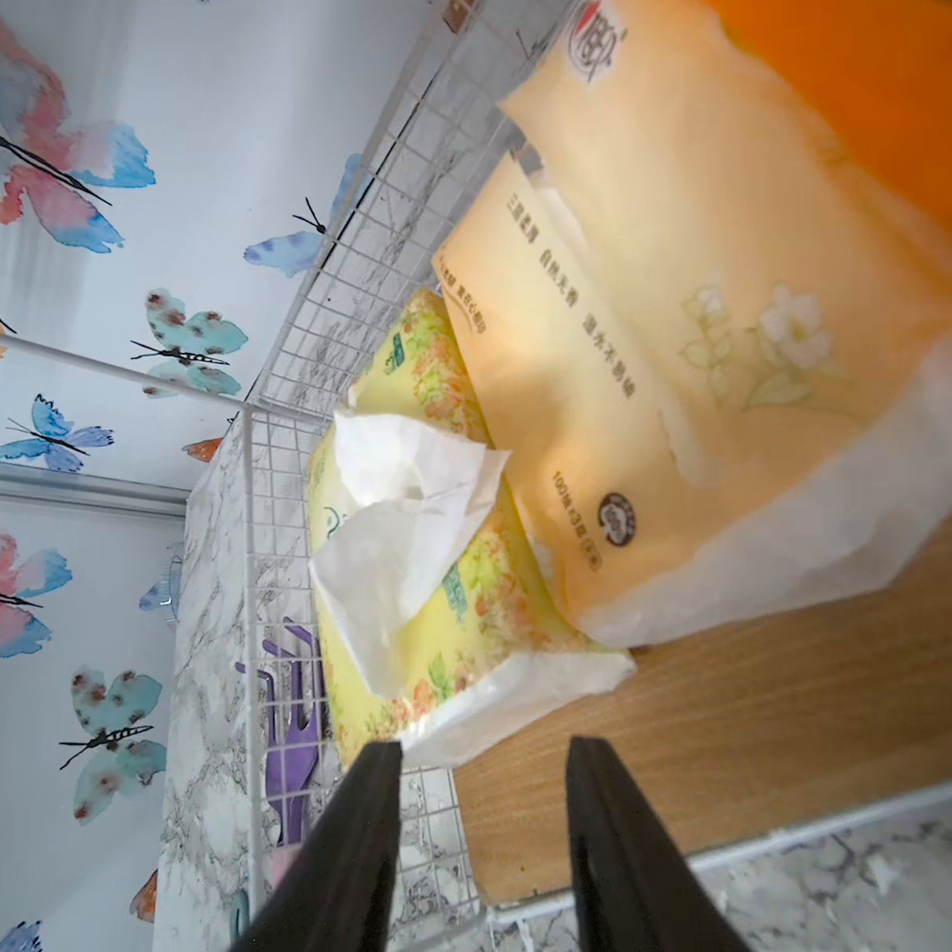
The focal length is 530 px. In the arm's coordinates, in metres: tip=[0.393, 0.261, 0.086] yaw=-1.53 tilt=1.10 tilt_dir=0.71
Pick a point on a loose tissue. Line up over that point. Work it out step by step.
Loose tissue: pixel (404, 509)
Going straight down, the gripper lands at: (674, 744)
Offset right in the picture ≈ -0.036 m
Offset up in the picture ≈ 0.054 m
Picture right, in the arm's axes = (cos(yaw), sin(yaw)) = (cos(-1.53), sin(-1.53)) = (0.041, -0.999)
Picture up, in the arm's axes = (-sin(yaw), cos(yaw)) = (0.999, 0.041)
Move = offset right * picture right + offset up * picture up = -0.036 * (0.041, -0.999) + 0.054 * (0.999, 0.041) = (0.052, 0.038) m
Target = tip + move = (0.393, 0.261) + (0.052, 0.038) = (0.445, 0.299) m
Length of the move = sqrt(0.052^2 + 0.038^2) = 0.064 m
Lined up before moving (within 0.02 m)? 0.064 >= 0.02, so no
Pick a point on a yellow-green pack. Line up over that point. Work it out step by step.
Yellow-green pack: pixel (447, 628)
Going straight down, the gripper lands at: (674, 744)
Offset right in the picture ≈ -0.027 m
Offset up in the picture ≈ 0.025 m
Picture right, in the arm's axes = (cos(yaw), sin(yaw)) = (cos(-1.53), sin(-1.53)) = (0.041, -0.999)
Picture up, in the arm's axes = (-sin(yaw), cos(yaw)) = (0.999, 0.041)
Move = offset right * picture right + offset up * picture up = -0.027 * (0.041, -0.999) + 0.025 * (0.999, 0.041) = (0.024, 0.028) m
Target = tip + move = (0.393, 0.261) + (0.024, 0.028) = (0.417, 0.289) m
Length of the move = sqrt(0.024^2 + 0.028^2) = 0.037 m
Lined up before moving (within 0.02 m)? 0.037 >= 0.02, so no
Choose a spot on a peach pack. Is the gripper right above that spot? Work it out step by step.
Peach pack: pixel (693, 370)
Going straight down, the gripper lands at: (674, 744)
Offset right in the picture ≈ 0.040 m
Offset up in the picture ≈ 0.066 m
Picture right, in the arm's axes = (cos(yaw), sin(yaw)) = (cos(-1.53), sin(-1.53)) = (0.041, -0.999)
Picture up, in the arm's axes = (-sin(yaw), cos(yaw)) = (0.999, 0.041)
Move = offset right * picture right + offset up * picture up = 0.040 * (0.041, -0.999) + 0.066 * (0.999, 0.041) = (0.068, -0.037) m
Target = tip + move = (0.393, 0.261) + (0.068, -0.037) = (0.461, 0.224) m
Length of the move = sqrt(0.068^2 + (-0.037)^2) = 0.077 m
Lined up (within 0.02 m)? 0.077 >= 0.02, so no
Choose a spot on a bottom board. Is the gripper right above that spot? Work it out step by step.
Bottom board: pixel (939, 660)
Going straight down, the gripper lands at: (674, 744)
Offset right in the picture ≈ 0.056 m
Offset up in the picture ≈ 0.019 m
Picture right, in the arm's axes = (cos(yaw), sin(yaw)) = (cos(-1.53), sin(-1.53)) = (0.041, -0.999)
Picture up, in the arm's axes = (-sin(yaw), cos(yaw)) = (0.999, 0.041)
Move = offset right * picture right + offset up * picture up = 0.056 * (0.041, -0.999) + 0.019 * (0.999, 0.041) = (0.021, -0.055) m
Target = tip + move = (0.393, 0.261) + (0.021, -0.055) = (0.414, 0.206) m
Length of the move = sqrt(0.021^2 + (-0.055)^2) = 0.059 m
Lined up (within 0.02 m)? 0.059 >= 0.02, so no
